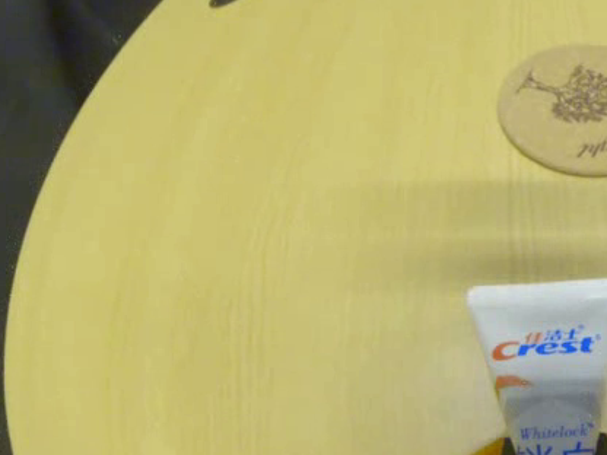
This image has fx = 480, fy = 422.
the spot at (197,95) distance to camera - 322 mm
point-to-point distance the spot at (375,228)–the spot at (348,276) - 27 mm
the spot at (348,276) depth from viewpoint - 203 mm
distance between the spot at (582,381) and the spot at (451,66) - 197 mm
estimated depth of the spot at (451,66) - 231 mm
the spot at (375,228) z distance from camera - 206 mm
